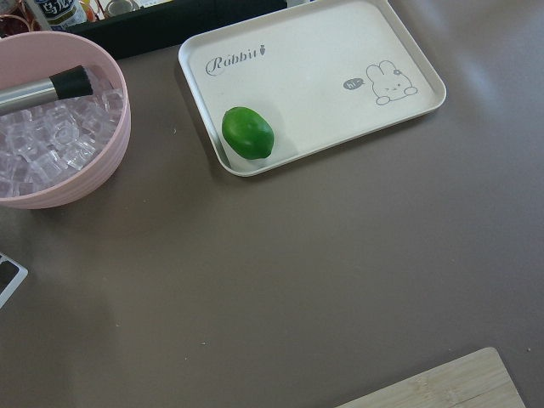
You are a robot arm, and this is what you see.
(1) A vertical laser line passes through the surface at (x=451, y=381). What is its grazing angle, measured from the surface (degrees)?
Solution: 89
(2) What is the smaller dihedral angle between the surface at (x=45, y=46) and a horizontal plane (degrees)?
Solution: 62
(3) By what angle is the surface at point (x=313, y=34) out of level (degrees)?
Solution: 0
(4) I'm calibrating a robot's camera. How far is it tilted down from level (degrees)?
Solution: 68
